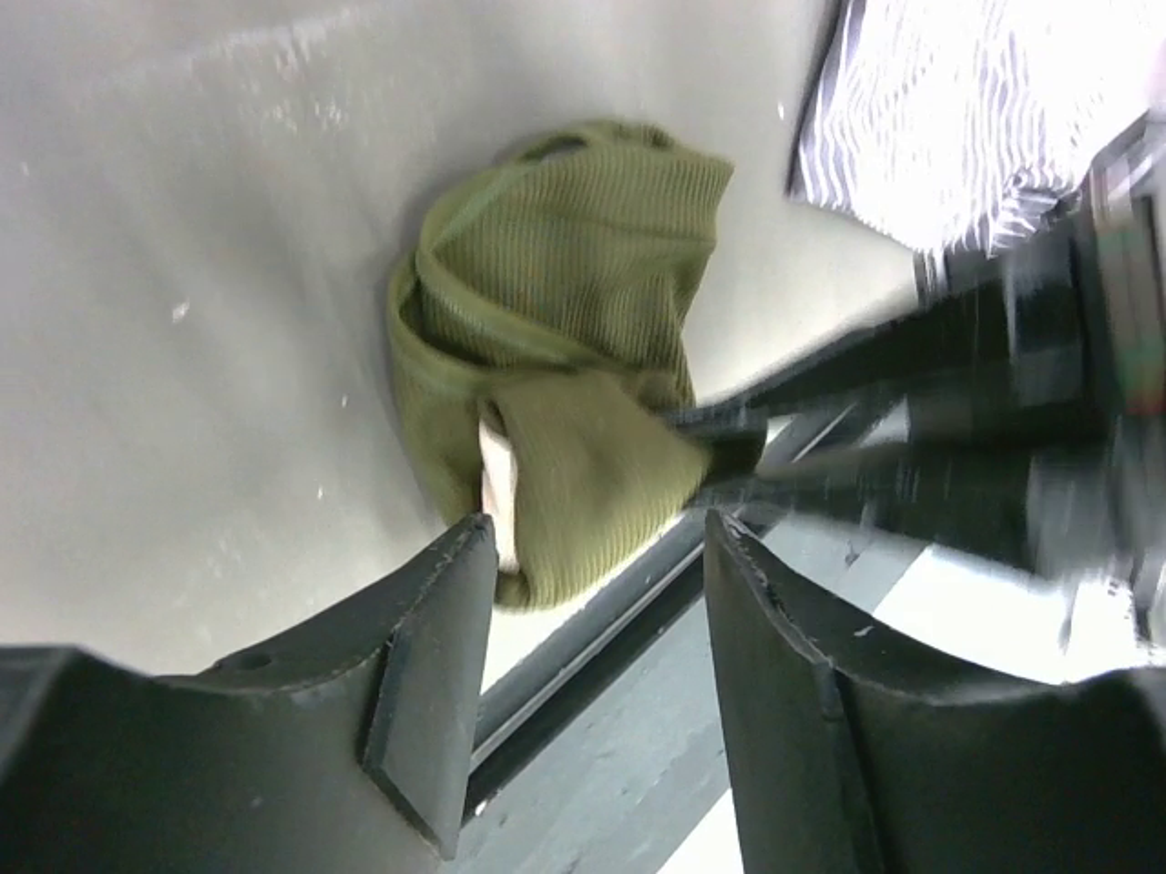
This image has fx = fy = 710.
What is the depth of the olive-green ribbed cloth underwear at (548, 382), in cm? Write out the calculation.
True size ~ 12.1 cm
Endpoints: (532, 607), (567, 129)
Size in the image = sqrt((567 - 532)**2 + (607 - 129)**2) = 479 px
Distance from the camera = focal length * true size / size in the image = 710 * 12.1 / 479 = 17.9 cm
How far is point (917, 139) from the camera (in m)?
0.306
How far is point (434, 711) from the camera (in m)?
0.094
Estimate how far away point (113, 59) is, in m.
0.125
